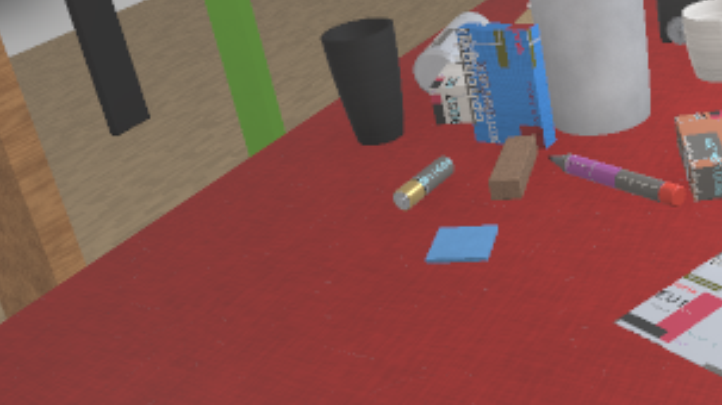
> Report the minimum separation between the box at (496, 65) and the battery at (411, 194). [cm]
7 cm.
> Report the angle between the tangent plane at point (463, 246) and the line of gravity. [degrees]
89 deg.
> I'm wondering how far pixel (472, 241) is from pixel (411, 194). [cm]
9 cm.
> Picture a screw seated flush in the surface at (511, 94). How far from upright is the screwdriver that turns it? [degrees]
90 deg.
